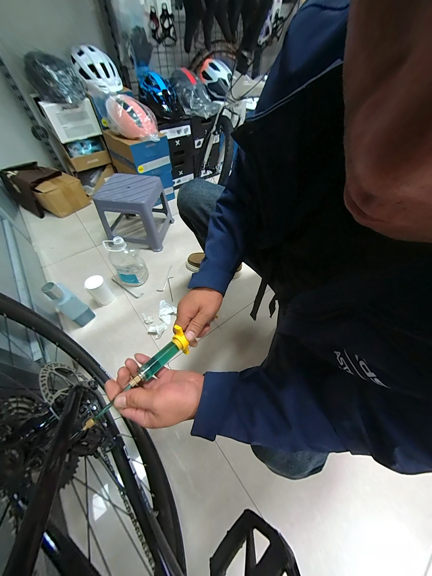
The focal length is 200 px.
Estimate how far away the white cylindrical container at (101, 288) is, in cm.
81.2
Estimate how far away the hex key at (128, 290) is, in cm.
90.7
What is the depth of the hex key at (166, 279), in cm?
95.2
